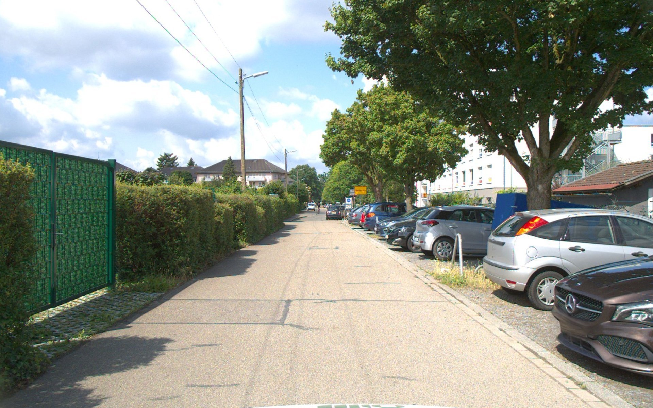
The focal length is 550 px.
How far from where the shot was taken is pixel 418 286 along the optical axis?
10358 millimetres

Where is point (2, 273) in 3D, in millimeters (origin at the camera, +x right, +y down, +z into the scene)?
(-2710, 570, 4517)

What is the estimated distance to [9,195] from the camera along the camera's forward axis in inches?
182

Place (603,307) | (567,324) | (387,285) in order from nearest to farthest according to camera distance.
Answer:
(603,307), (567,324), (387,285)

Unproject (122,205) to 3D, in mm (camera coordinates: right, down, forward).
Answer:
(-3682, 78, 9646)

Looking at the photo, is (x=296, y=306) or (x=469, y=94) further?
(x=469, y=94)

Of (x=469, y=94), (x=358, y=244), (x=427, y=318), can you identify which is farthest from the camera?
(x=358, y=244)

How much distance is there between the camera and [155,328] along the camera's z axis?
6.61 m

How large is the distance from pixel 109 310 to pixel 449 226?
993cm

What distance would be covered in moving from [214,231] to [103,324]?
265 inches

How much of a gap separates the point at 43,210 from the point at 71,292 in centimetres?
142

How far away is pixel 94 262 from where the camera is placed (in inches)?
341

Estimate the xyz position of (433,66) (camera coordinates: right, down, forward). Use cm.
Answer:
(212, -268, 1147)

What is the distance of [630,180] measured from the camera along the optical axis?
19872 millimetres

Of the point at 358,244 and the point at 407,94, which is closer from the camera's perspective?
the point at 407,94

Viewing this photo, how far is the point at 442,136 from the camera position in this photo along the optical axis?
954 inches

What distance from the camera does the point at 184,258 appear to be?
1066 centimetres

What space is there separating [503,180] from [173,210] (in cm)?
4953

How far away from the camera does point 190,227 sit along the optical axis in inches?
428

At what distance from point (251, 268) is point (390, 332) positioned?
6.59 meters

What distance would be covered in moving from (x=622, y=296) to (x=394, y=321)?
9.88ft

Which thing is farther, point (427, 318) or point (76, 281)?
point (76, 281)

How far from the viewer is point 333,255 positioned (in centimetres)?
1640
